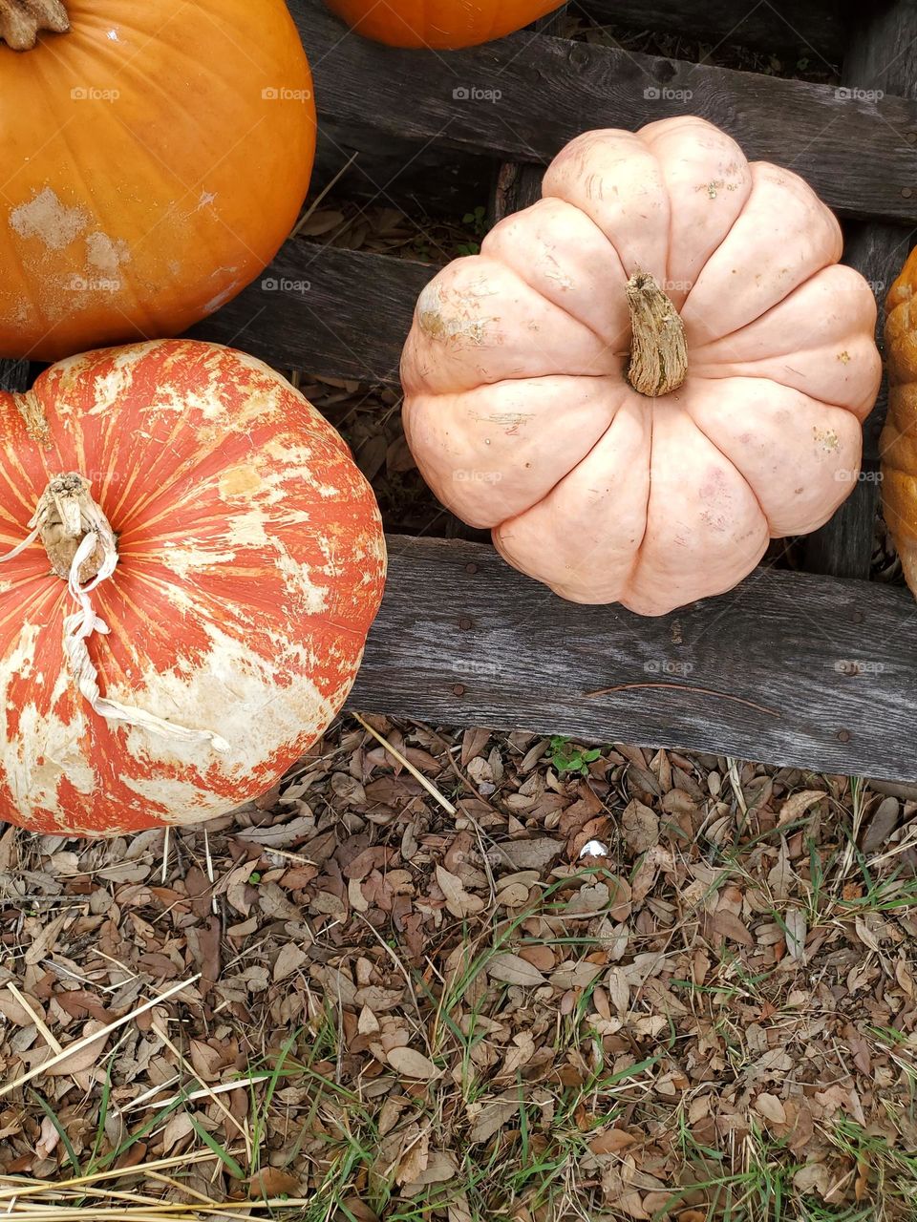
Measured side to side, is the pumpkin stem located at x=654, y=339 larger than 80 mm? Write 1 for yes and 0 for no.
0

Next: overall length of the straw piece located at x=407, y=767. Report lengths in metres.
0.117 m

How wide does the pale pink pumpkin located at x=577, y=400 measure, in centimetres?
29.0 cm

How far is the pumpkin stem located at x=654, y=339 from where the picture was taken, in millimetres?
822 mm

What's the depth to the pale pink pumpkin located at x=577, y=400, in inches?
33.8 in

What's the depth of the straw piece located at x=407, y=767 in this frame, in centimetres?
114.9 cm

